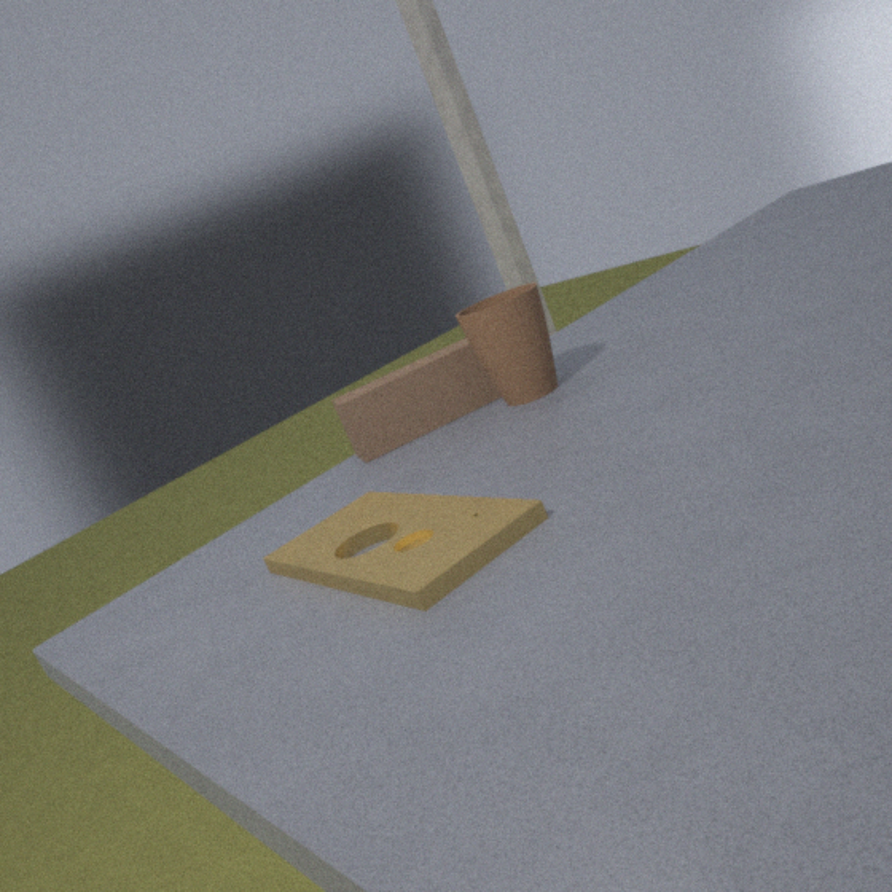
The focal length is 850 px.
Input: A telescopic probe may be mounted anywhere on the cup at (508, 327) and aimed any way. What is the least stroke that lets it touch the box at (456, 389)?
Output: 0.3 inches
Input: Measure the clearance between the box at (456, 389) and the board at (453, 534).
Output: 6.0 inches
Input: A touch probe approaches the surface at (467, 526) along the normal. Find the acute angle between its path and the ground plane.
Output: 90°
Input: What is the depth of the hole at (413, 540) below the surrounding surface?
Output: 0.2 inches
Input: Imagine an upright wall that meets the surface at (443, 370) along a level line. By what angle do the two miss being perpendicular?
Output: 90°
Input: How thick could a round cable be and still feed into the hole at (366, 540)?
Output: 2.0 inches
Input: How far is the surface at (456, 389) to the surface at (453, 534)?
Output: 14.1 inches
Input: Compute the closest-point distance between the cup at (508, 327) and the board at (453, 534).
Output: 7.7 inches
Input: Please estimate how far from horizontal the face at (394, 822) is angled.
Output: 0°
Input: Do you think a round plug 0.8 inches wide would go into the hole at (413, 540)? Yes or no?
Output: yes
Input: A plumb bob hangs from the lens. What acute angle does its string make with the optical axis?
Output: 75°
